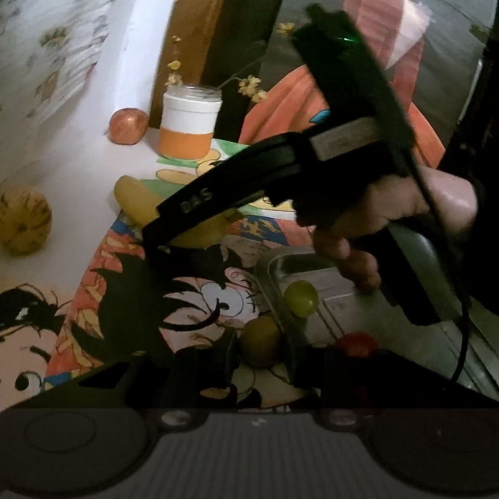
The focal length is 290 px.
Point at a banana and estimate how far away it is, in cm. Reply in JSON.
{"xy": [134, 200], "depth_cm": 22.3}
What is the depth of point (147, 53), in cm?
34.9
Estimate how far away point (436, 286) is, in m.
0.148
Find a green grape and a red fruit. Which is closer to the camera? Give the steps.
Green grape: pixel (301, 298), depth: about 19.7 cm
Red fruit: pixel (357, 344), depth: about 16.7 cm
Compare the depths: 16.7 < 19.7
Answer: red fruit
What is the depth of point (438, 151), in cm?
69.3
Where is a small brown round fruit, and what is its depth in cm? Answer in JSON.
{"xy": [260, 338], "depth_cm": 14.6}
